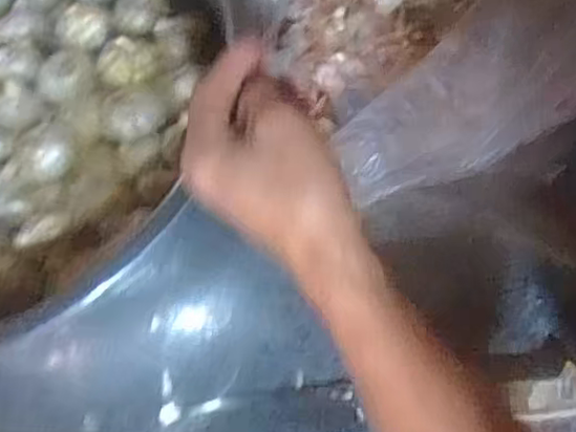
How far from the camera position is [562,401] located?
0.507 m

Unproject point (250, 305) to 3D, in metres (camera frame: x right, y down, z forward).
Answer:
(-0.028, 0.075, 0.603)

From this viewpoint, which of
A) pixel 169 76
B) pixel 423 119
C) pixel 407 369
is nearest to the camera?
pixel 407 369

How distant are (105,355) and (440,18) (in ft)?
1.347

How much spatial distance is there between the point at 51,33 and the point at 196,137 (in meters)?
0.341

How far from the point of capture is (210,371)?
23.40 inches

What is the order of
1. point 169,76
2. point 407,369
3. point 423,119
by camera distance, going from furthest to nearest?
point 169,76 > point 423,119 > point 407,369

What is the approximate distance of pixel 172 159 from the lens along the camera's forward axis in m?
0.579

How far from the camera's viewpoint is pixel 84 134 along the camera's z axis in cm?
60.0

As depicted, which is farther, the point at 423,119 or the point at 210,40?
the point at 210,40

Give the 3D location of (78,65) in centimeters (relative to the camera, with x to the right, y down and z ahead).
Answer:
(-18.7, -14.1, 62.6)

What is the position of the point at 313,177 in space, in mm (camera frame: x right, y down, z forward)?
(14, -20, 338)

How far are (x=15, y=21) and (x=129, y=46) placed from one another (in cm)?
12.4

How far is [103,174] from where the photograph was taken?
1.932ft

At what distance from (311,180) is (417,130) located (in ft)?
0.722

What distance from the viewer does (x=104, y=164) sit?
590 millimetres

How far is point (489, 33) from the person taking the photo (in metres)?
0.485

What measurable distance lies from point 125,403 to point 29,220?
16.9 centimetres

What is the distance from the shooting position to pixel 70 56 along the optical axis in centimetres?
63.3

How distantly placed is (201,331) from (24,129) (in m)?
0.230

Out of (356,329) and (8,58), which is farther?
(8,58)

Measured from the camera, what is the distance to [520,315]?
551 millimetres

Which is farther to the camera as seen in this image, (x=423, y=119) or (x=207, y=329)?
(x=207, y=329)
